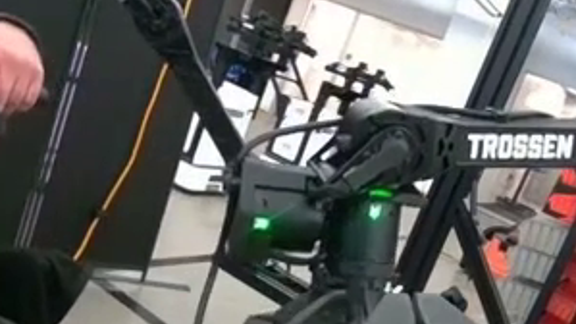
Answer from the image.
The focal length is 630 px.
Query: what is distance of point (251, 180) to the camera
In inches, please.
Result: 18 in
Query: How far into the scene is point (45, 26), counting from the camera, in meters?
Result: 1.86 m
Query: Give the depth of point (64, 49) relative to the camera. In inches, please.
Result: 76 in
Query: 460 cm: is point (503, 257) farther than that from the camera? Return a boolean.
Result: false
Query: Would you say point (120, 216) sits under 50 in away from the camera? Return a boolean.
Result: false
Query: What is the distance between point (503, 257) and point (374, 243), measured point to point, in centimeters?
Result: 237 cm
